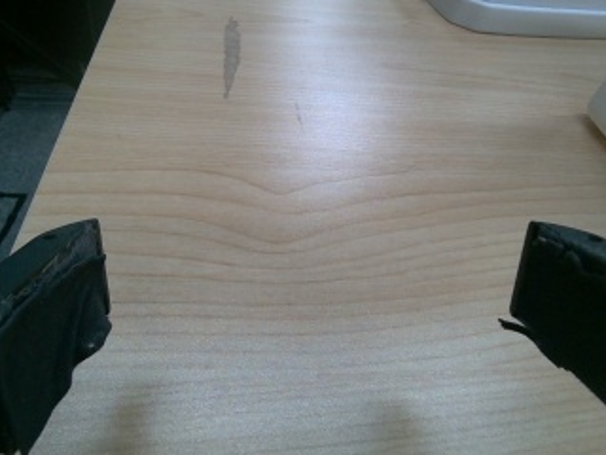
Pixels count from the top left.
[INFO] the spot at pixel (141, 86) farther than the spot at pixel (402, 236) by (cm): 3.9
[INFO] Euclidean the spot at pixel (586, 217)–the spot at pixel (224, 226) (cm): 15.4
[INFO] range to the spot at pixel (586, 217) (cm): 18.6
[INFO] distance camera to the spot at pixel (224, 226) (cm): 15.2
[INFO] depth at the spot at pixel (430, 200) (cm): 17.9
